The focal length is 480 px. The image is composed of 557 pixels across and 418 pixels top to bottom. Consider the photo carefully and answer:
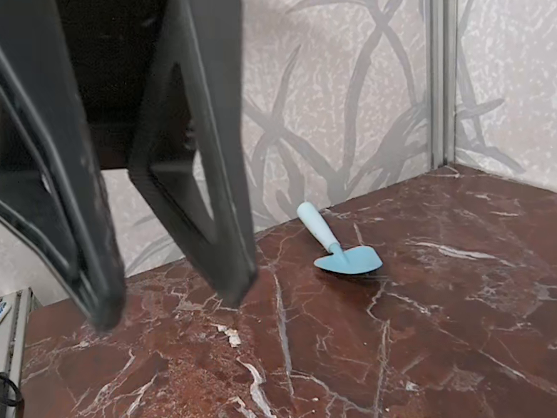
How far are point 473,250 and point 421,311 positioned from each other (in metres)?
0.133

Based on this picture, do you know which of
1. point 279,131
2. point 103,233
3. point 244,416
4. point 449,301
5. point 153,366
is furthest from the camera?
point 279,131

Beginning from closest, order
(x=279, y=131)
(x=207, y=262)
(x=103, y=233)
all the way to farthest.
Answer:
(x=103, y=233), (x=207, y=262), (x=279, y=131)

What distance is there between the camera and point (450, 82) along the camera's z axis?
2.866ft

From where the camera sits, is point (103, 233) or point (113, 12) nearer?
point (103, 233)

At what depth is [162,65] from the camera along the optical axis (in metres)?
0.145

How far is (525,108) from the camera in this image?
771mm

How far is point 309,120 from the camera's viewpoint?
82.2 centimetres

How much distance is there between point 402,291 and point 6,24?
0.499 m

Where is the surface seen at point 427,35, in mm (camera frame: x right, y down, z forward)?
(229, -256, 865)

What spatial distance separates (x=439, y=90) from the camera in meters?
0.878

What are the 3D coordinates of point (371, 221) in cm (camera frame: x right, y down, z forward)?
(12.3, 2.1, 71.4)

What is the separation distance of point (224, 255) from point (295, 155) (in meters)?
0.713

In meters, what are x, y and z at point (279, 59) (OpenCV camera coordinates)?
(-0.007, -0.209, 0.774)

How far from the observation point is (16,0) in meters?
0.104

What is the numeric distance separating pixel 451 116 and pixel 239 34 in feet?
2.664

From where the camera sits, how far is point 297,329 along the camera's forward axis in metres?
0.509

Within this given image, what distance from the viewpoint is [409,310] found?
513 millimetres

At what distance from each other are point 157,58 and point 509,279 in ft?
1.610

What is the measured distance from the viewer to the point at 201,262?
131 millimetres

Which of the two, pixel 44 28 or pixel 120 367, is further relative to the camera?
pixel 120 367

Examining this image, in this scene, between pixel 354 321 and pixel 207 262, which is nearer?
pixel 207 262

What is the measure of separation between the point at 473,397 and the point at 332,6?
1.899ft
